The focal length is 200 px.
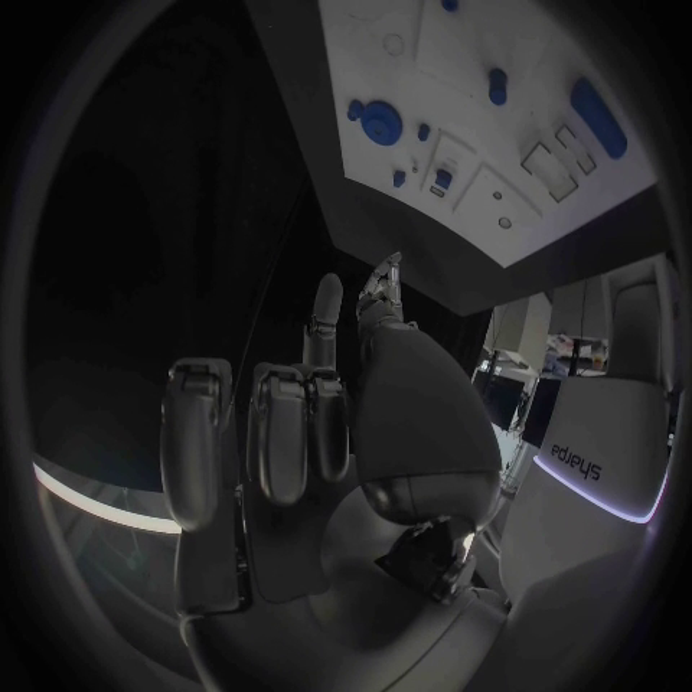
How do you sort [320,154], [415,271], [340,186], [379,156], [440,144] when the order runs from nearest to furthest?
[440,144], [379,156], [320,154], [340,186], [415,271]

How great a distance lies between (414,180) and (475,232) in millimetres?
147

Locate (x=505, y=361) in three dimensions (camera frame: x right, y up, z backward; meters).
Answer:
(1.520, -0.133, -1.409)

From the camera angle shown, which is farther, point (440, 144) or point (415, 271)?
point (415, 271)

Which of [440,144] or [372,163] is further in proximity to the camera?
[372,163]

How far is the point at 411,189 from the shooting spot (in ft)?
1.047

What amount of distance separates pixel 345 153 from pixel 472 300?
52.6 centimetres

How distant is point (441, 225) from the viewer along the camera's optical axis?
36.4 centimetres

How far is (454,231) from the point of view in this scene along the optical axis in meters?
0.348

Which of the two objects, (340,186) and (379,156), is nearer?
(379,156)

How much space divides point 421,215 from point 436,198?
0.076 m

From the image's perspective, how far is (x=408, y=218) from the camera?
41.0cm

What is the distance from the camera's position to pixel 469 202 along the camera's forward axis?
10.07 inches

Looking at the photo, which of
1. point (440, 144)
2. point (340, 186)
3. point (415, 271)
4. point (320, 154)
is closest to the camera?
point (440, 144)

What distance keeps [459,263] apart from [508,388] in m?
1.364

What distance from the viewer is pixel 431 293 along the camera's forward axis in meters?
0.692

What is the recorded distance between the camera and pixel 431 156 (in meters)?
0.229

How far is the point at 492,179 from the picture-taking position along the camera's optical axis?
0.192 m

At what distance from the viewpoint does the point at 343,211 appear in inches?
20.84

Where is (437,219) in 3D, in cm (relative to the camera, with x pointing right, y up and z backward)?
(20.6, 21.0, -35.1)

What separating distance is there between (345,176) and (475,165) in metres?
0.284

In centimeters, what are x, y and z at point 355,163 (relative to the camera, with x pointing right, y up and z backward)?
(3.1, 29.5, -33.4)

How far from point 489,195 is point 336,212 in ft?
1.441
